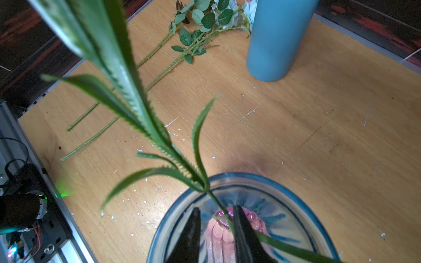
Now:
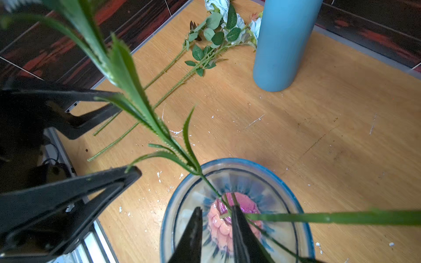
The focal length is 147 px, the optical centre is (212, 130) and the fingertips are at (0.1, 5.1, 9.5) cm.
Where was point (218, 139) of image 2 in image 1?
[209, 133]
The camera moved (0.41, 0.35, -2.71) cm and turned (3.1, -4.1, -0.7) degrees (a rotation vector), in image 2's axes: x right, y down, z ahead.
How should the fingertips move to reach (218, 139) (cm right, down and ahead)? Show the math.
Match in image 1: (209, 133)
Lens distortion: small
Corrected for the turn = (209, 133) rotated by (-3.1, 4.1, 0.7) degrees = (219, 141)
Parallax in y = 141 - 139 = 2 px, too small to triangulate
Depth by eye ≈ 34.9 cm
Right of the camera ≈ 1.2 cm
Down from the camera ≈ 2.0 cm
Offset = (right, down, depth) - fingertips = (1.2, 2.0, 34.9) - (0.1, 5.1, 9.5) = (1.1, -3.1, 25.4) cm
Between the fingers? no
